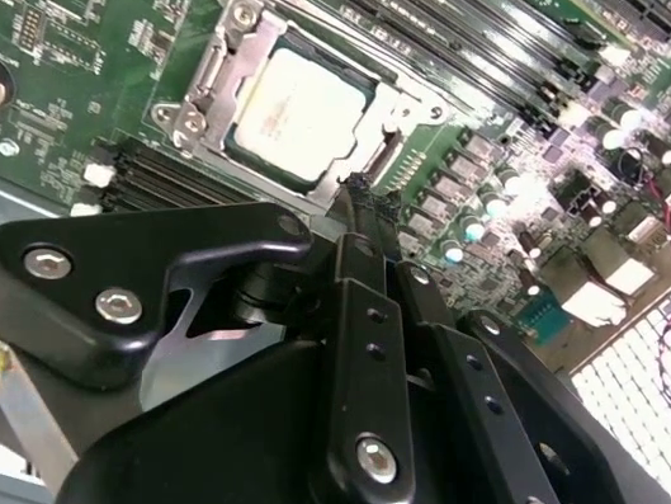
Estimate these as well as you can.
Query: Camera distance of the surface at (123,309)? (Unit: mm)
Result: 71mm.
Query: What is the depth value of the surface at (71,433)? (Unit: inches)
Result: 2.5in.
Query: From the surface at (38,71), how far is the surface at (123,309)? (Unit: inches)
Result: 6.5in.
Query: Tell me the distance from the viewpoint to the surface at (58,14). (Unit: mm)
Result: 179mm.
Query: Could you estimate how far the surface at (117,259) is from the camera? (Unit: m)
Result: 0.078m.
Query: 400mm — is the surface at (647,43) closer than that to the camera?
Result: Yes.
